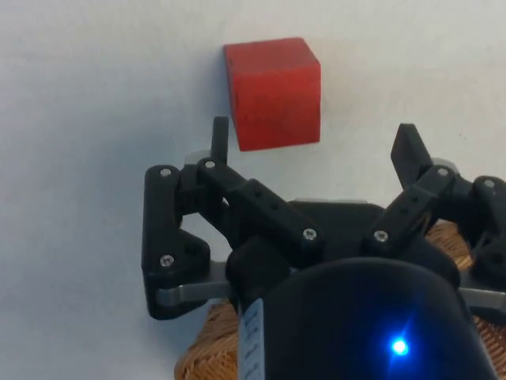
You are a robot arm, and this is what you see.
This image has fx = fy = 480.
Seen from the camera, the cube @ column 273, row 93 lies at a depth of 26 centimetres.
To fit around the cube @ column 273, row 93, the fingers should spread 5 centimetres.
